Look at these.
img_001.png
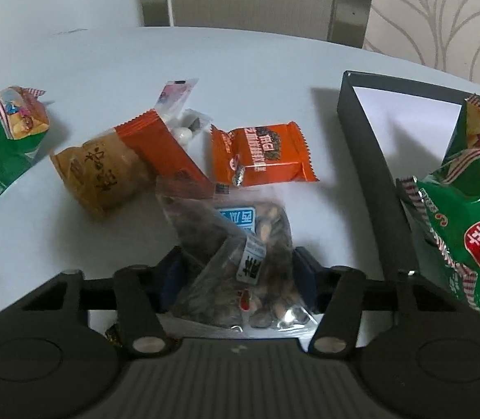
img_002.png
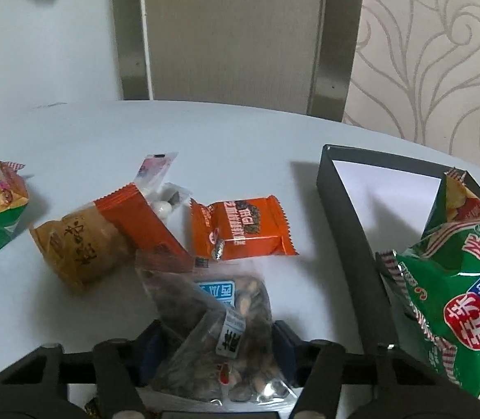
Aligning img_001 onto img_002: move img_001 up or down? Down
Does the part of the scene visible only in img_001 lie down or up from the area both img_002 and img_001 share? Down
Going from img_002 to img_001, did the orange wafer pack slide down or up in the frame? Up
